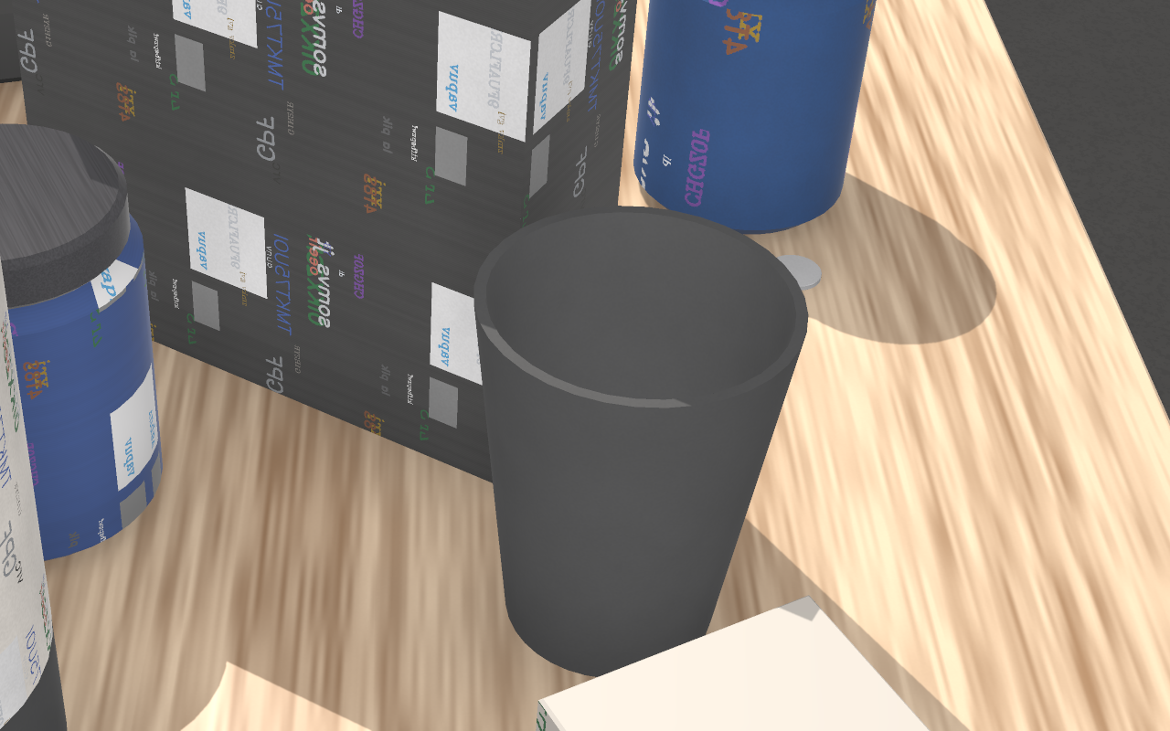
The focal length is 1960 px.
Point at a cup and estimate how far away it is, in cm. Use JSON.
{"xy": [622, 471], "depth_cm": 46.7}
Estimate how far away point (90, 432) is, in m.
0.521
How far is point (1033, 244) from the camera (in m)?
0.703
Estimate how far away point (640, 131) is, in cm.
69.8
